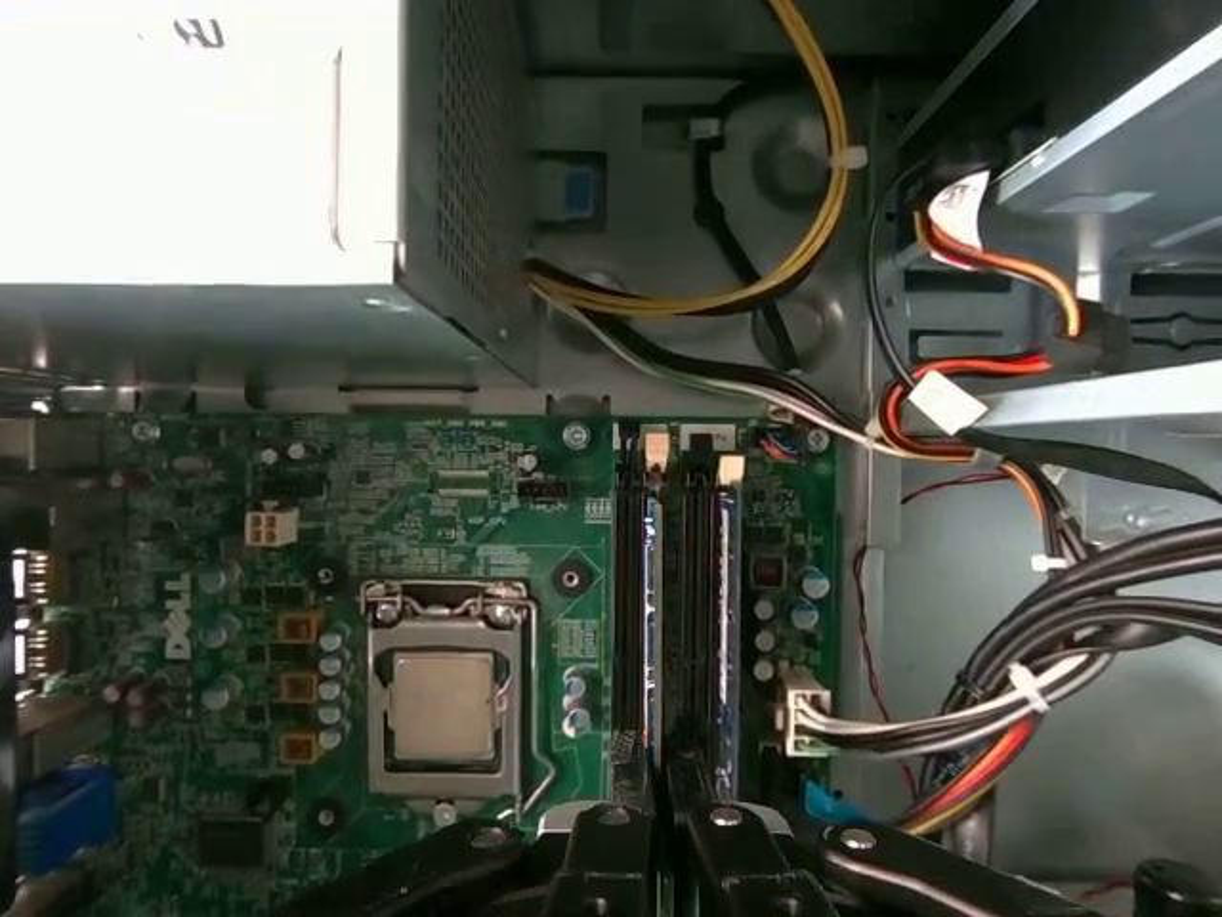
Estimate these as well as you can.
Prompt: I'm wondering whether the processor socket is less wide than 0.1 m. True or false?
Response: True.

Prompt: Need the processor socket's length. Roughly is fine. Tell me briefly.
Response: I'd put the processor socket at 0.07 m.

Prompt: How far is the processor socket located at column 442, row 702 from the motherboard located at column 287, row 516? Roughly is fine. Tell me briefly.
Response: Straight line: 0.07 m.

